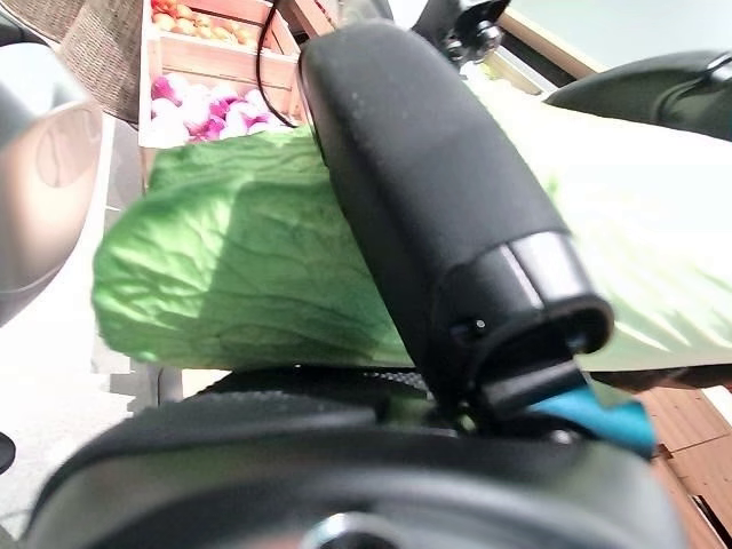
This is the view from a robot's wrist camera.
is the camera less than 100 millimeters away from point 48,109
no
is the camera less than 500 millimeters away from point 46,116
yes
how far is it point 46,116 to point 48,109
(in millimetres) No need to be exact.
5 millimeters
